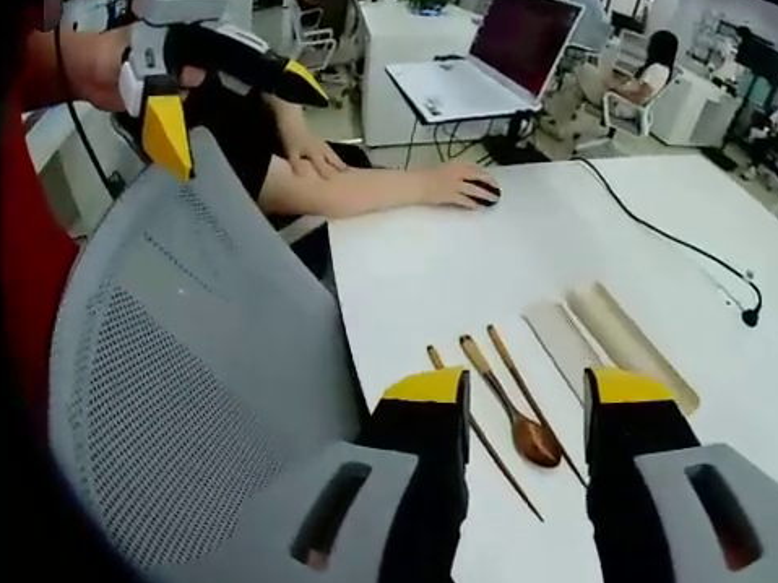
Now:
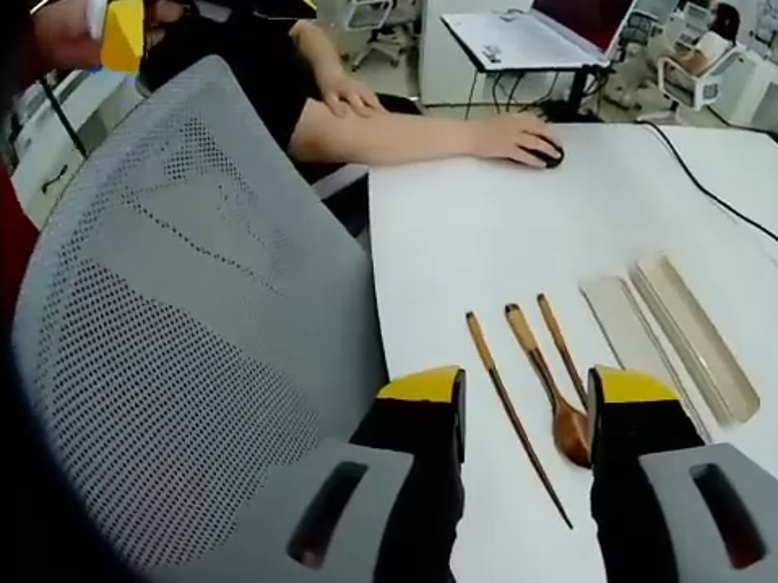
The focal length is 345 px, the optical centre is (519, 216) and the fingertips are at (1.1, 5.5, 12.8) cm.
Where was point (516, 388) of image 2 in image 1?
[475, 405]
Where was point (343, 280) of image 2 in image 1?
[315, 321]
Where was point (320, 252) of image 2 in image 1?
[295, 297]
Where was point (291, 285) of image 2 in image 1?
[276, 328]
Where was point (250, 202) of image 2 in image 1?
[237, 255]
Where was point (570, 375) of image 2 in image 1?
[523, 392]
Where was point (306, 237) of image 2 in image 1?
[283, 285]
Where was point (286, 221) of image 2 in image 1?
[266, 271]
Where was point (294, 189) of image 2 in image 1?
[273, 245]
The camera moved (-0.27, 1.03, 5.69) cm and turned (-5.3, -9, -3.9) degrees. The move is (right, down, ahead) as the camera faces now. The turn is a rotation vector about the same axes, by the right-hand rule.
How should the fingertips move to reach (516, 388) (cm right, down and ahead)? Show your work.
Same point in image 1: (475, 405)
Lens distortion: too large to triangulate
Estimated depth ≈ 29.0 cm
Right of the camera ≈ -0.3 cm
Down from the camera ≈ 15.9 cm
From the fingertips = (right, down, depth) − fingertips = (-0.3, 15.9, 29.0) − (1.1, 5.5, 12.8) = (-1.4, 10.4, 16.2) cm
Would the fingertips close on that exact spot? no
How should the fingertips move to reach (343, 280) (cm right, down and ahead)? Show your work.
Same point in image 1: (315, 321)
Lens distortion: too large to triangulate
Estimated depth ≈ 31.1 cm
Right of the camera ≈ -17.8 cm
Down from the camera ≈ 6.4 cm
From the fingertips = (right, down, depth) − fingertips = (-17.8, 6.4, 31.1) − (1.1, 5.5, 12.8) = (-18.9, 0.9, 18.3) cm
Would the fingertips close on that exact spot? no
